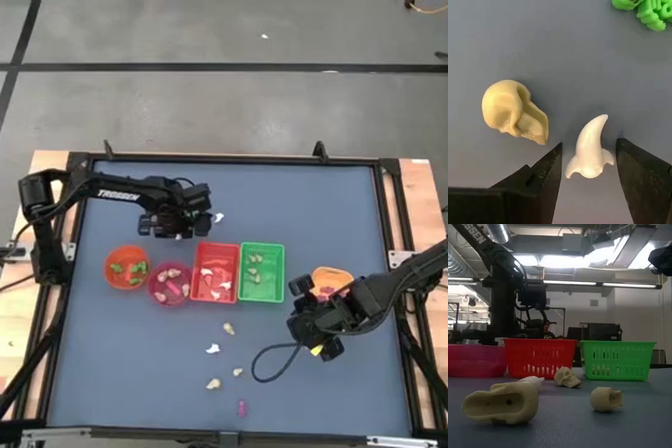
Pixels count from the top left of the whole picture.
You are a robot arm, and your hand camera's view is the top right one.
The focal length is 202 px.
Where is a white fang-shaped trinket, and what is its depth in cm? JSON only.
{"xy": [590, 149], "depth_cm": 9.6}
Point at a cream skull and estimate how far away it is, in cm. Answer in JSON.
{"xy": [515, 112], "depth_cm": 8.1}
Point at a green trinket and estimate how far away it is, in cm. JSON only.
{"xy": [658, 12], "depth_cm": 7.8}
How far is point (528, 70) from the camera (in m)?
0.09
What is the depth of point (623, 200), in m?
0.12
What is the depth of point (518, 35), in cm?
8.8
